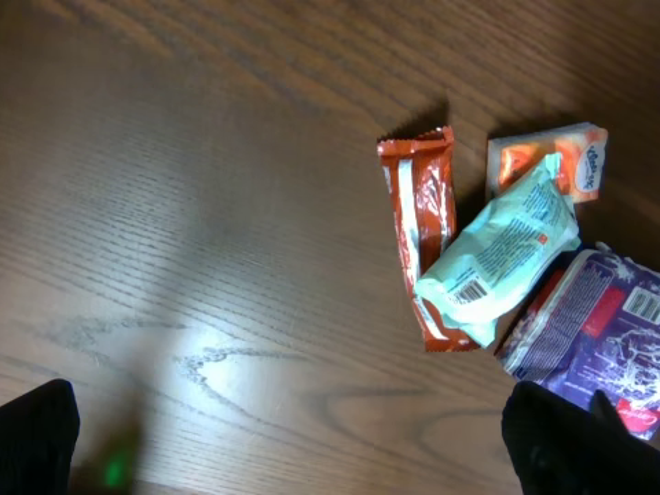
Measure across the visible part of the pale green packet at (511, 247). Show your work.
Actual size ≈ 5.5 cm
Edge pixels: (477, 216), (540, 273)
Apparent size = √((540 - 477)² + (273 - 216)²) = 85 px
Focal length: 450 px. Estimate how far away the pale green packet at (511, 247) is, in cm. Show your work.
Depth = focal length × actual size / apparent size = 450 × 5.5 / 85 = 29.1 cm
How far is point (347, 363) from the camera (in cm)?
37.5
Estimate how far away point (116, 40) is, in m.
0.276
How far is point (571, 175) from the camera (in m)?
0.298
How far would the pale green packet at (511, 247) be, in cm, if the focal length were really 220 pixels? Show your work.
Depth = focal length × actual size / apparent size = 220 × 5.5 / 85 = 14.2 cm
